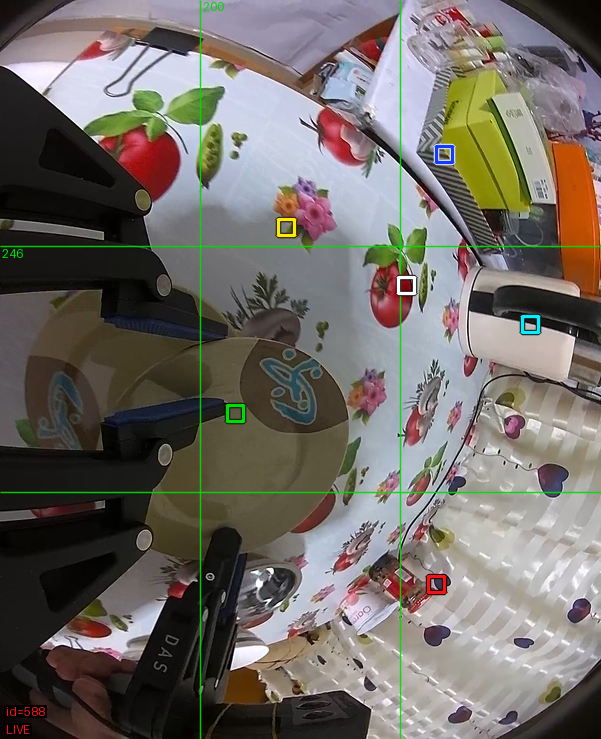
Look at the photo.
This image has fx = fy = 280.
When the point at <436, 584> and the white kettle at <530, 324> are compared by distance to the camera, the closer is the white kettle at <530, 324>.
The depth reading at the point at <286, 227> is 7.6 inches.
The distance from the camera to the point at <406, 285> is 10.7 inches.
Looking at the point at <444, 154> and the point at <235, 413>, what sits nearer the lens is the point at <235, 413>.
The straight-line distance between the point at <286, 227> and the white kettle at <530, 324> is 12.1 inches.
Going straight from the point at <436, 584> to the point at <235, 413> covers 23.5 inches.
